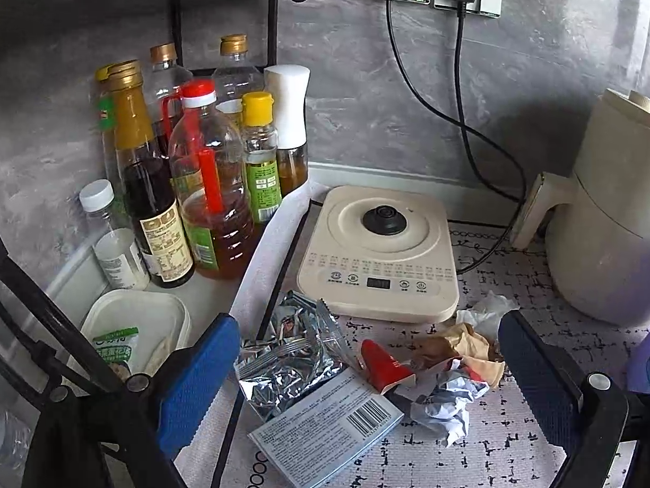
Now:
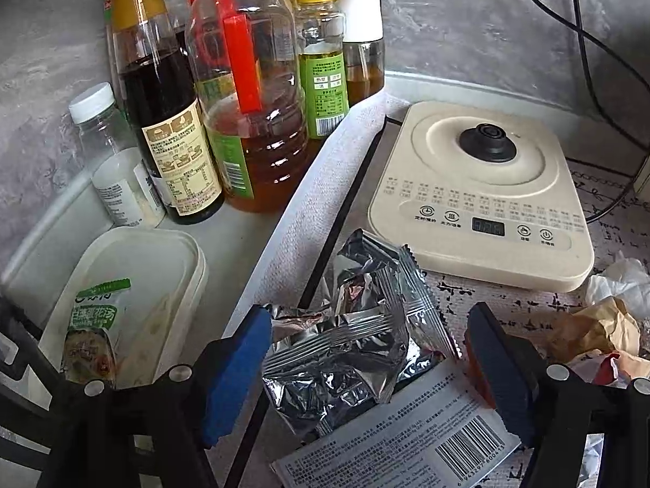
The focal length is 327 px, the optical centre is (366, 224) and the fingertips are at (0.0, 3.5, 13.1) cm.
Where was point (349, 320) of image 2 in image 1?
[287, 342]
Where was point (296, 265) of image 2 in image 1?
[252, 314]
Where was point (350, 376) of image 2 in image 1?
[291, 376]
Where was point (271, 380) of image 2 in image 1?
[244, 382]
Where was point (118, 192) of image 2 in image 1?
[118, 264]
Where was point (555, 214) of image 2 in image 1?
[430, 270]
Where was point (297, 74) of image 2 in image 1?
[244, 179]
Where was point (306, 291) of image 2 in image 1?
[260, 330]
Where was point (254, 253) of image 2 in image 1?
[221, 308]
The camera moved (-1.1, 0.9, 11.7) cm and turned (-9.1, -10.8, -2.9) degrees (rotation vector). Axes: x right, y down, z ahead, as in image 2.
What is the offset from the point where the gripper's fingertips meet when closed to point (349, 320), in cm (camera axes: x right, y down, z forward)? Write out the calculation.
Same point in image 1: (287, 342)
Lens distortion: too large to triangulate
Estimated depth: about 13.4 cm
Right of the camera: about -0.7 cm
Down from the camera: about 4.1 cm
Offset = (right, down, depth) - fingertips = (-0.7, 4.1, 13.4) - (0.0, 3.5, 13.1) = (-0.7, 0.6, 0.3) cm
Is that point where the fingertips would close? yes
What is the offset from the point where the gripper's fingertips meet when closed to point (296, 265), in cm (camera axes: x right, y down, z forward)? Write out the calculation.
Same point in image 1: (252, 314)
Lens distortion: too large to triangulate
Estimated depth: about 21.8 cm
Right of the camera = (x - centre x) * depth / focal length = (296 - 366) * 21.8 / 327 = -4.7 cm
Down from the camera = (y - centre y) * depth / focal length = (265 - 224) * 21.8 / 327 = 2.7 cm
Offset = (right, down, depth) - fingertips = (-4.7, 2.7, 21.8) - (0.0, 3.5, 13.1) = (-4.7, -0.8, 8.7) cm
Is that point where the fingertips would close? no
